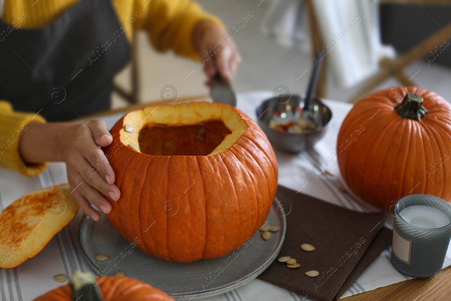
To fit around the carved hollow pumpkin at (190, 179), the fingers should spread 10.0 inches.
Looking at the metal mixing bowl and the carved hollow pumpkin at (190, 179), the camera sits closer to the carved hollow pumpkin.
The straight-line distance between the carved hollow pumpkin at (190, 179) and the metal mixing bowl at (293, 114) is 18.6 inches.
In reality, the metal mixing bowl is 6.0 inches wide.
